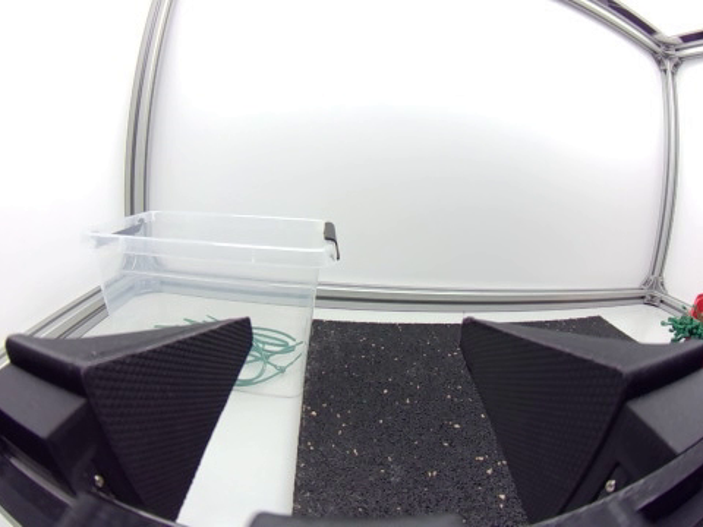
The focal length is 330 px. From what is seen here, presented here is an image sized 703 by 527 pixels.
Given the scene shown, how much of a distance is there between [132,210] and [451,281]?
2.163 feet

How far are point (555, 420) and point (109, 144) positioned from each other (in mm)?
655

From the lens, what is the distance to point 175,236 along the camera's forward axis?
1.426ft

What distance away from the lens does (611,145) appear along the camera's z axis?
0.602m

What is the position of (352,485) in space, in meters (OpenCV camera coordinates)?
(0.000, 0.179, 0.224)

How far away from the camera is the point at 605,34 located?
0.517 meters

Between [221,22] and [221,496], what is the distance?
0.739m

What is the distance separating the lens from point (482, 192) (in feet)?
2.034

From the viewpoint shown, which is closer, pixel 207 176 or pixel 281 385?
pixel 281 385

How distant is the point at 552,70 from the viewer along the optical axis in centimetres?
55.1

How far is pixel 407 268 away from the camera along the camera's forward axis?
653mm

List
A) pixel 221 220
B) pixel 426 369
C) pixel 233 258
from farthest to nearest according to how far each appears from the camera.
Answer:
pixel 221 220 → pixel 426 369 → pixel 233 258

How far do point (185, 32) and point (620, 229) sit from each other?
1135mm

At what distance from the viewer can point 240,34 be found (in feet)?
1.660

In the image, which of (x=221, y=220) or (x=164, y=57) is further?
(x=164, y=57)

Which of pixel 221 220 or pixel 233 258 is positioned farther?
pixel 221 220

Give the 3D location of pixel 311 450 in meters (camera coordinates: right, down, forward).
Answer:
(-0.035, 0.166, 0.259)

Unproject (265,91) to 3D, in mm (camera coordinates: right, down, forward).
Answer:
(-161, -318, 544)

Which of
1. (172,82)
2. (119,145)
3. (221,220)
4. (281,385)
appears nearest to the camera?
(281,385)

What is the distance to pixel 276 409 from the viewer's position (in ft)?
1.061

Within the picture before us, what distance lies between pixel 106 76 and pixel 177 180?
0.847 feet

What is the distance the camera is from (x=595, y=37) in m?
0.521

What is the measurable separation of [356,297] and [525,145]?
470 mm
